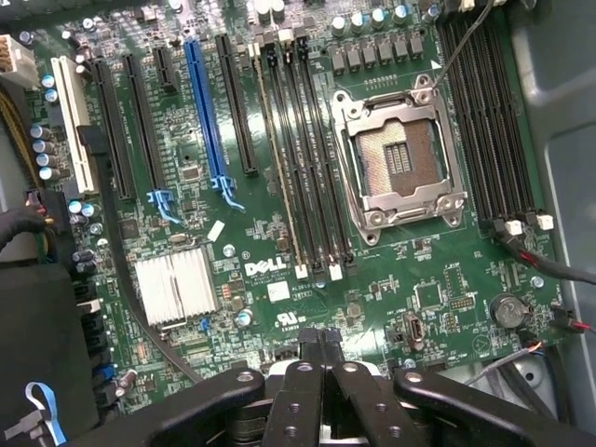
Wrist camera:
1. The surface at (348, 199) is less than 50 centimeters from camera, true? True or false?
true
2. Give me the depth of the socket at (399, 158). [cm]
24.0 centimeters
